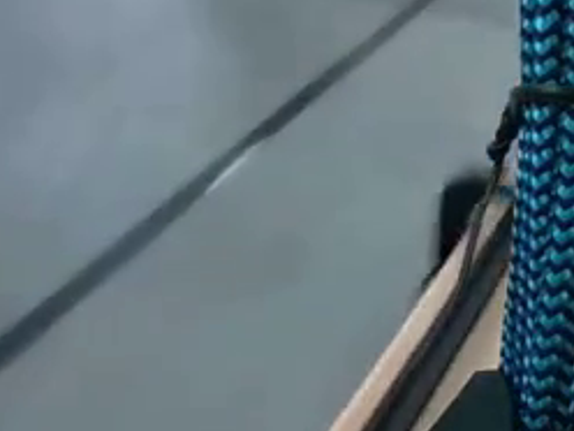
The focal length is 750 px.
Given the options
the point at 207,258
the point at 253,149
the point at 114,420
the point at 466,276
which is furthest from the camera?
the point at 253,149

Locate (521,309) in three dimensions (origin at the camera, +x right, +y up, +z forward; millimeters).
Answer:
(28, -11, 88)

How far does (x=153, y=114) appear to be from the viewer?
8.620 feet

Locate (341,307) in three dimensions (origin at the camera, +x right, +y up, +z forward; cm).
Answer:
(13.0, -21.5, 177.4)

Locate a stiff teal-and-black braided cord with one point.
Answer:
(556,128)

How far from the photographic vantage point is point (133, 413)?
1.634 m

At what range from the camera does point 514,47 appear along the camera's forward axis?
2737 millimetres

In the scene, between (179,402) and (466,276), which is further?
(179,402)

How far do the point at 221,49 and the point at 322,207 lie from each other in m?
1.079

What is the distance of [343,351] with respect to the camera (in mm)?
1661

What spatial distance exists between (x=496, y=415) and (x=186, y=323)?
1774 millimetres

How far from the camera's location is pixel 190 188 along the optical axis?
2.265 meters

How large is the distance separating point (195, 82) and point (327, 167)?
0.736 m

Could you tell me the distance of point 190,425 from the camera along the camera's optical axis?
1.580 metres

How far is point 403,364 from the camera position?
446 mm

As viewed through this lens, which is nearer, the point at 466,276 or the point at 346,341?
the point at 466,276

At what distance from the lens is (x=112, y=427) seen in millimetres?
1616

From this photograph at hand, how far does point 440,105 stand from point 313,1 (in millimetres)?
998
